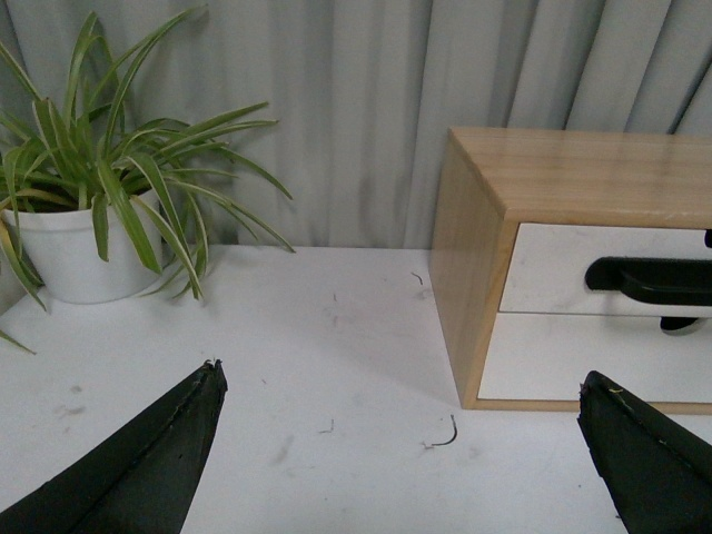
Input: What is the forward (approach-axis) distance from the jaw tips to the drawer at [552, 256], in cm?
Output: Approximately 21.9 cm
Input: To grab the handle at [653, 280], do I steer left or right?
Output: Right
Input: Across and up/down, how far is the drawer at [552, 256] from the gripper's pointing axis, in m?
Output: Right: 0.140 m, then down: 0.087 m
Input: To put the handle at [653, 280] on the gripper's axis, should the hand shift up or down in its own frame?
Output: Down
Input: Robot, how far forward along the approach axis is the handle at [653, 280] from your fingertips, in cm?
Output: Approximately 20.5 cm
